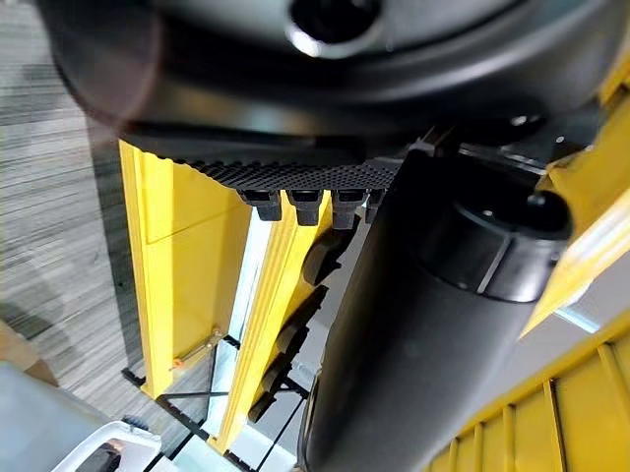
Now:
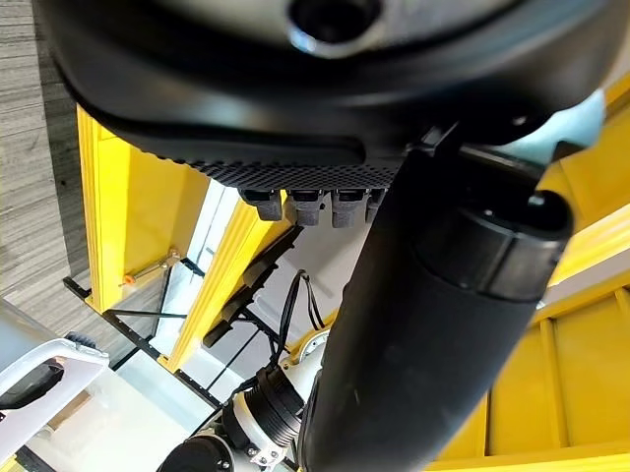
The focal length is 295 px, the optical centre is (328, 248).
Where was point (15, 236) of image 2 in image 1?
[81, 336]
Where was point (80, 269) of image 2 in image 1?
[136, 359]
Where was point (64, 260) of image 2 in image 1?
[122, 352]
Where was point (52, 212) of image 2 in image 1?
[112, 311]
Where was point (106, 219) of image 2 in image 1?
[155, 308]
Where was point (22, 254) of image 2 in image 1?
[87, 351]
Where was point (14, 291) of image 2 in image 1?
[80, 386]
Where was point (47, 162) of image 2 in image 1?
[107, 269]
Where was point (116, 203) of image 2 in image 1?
[163, 292]
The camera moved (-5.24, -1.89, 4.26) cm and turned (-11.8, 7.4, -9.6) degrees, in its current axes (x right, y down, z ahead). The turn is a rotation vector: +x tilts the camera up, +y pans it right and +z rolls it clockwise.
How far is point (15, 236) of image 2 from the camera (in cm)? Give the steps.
In image 1: (81, 336)
Lens distortion: small
Without the rotation = (81, 336) rotated by (11.8, -7.4, 9.6) degrees = (9, 231)
Shift in x = 9 - 15 = -6 px, too small to triangulate
Depth by eye: about 87.3 cm
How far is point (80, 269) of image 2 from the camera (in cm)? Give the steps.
In image 1: (136, 359)
Lens distortion: small
Without the rotation = (136, 359) rotated by (11.8, -7.4, 9.6) degrees = (75, 264)
Shift in x = 75 - 80 = -5 px, too small to triangulate
Depth by eye: about 122.9 cm
